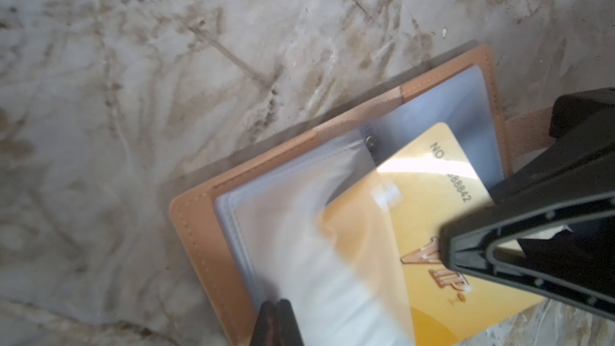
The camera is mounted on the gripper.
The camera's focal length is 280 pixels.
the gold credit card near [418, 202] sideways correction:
5 cm to the right
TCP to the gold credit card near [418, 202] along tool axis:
2 cm
